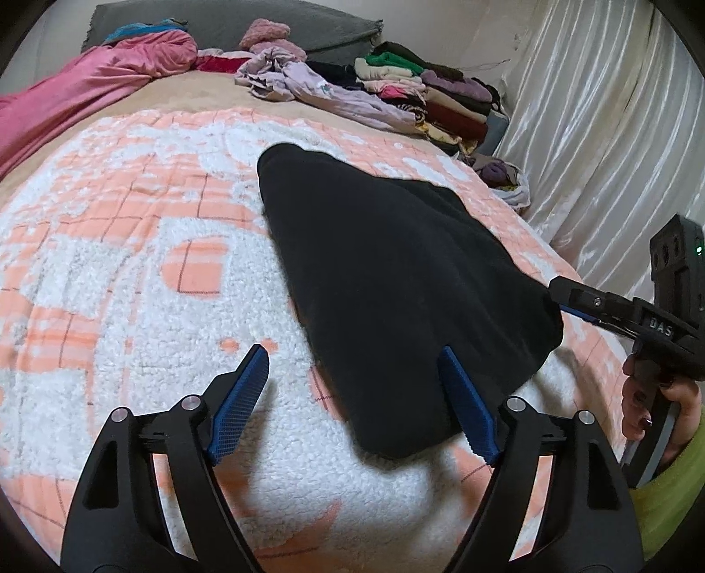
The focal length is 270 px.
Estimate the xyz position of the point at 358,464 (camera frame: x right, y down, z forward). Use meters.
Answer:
(0.003, 0.089, 0.109)

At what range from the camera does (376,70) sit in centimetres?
131.9

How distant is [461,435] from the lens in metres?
0.133

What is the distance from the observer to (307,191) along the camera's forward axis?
0.592 ft

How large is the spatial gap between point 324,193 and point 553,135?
1855mm

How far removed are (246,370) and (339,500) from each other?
7.4 centimetres

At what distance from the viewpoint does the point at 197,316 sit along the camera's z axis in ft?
0.451

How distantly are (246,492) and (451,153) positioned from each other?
1.849 meters

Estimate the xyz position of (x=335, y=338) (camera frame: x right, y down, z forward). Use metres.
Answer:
(-0.008, 0.029, 0.131)

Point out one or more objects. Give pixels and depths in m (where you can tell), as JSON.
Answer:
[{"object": "curtain", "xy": [595, 110]}, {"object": "peach-and-white fleece blanket", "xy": [132, 243], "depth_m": 0.148}, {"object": "pink duvet", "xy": [88, 84]}, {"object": "crumpled lilac garment", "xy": [317, 84], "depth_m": 0.724}, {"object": "folded black garment", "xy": [397, 273], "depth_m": 0.143}]

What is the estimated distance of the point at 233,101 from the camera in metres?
0.520

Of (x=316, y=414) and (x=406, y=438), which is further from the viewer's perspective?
(x=316, y=414)

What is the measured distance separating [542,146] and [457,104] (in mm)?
623

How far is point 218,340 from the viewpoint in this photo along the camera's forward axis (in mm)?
133

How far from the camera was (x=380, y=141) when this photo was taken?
1.865 feet

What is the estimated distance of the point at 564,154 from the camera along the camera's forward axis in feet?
3.546

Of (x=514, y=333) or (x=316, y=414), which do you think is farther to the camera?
(x=514, y=333)

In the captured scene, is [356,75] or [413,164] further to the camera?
[356,75]
